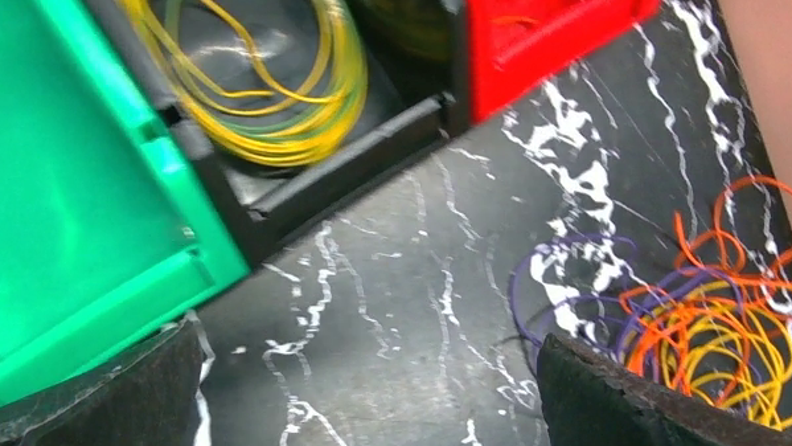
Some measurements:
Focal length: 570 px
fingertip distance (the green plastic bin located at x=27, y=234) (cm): 18.3
